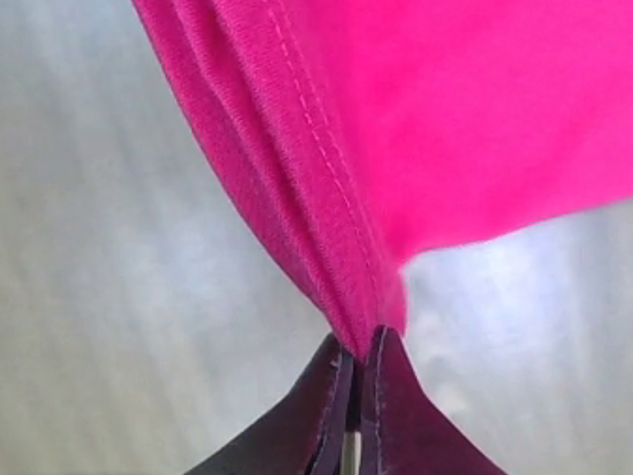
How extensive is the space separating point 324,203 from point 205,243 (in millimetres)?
109

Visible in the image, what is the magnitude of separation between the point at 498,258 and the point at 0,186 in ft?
0.517

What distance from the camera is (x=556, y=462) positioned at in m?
0.253

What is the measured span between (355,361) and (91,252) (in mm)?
142

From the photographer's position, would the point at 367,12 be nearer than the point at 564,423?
Yes

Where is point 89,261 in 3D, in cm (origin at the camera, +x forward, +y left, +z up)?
(24.3, 7.1, -0.8)

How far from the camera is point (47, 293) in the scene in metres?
0.246

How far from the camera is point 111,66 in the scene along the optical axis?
22.9 centimetres

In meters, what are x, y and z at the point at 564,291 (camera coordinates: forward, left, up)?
(0.239, -0.082, -0.018)

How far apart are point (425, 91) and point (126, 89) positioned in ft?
0.295

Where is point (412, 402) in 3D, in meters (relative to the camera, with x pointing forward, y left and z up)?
(0.103, -0.013, -0.023)

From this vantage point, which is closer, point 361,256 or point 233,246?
point 361,256

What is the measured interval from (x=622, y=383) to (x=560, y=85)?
10.6cm

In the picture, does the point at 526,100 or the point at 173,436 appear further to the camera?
the point at 173,436

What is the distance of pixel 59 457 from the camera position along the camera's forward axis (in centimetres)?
25.9

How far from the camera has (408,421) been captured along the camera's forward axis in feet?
0.314

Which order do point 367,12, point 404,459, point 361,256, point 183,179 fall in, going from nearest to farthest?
point 404,459 → point 361,256 → point 367,12 → point 183,179

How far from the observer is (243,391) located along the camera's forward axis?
0.825 feet

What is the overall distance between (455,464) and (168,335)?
17.9 cm

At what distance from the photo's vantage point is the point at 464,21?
21.3 cm

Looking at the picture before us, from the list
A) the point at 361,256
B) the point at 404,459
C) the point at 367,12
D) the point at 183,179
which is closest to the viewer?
the point at 404,459

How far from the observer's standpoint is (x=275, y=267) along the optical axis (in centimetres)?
24.2

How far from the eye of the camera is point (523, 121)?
0.718 feet
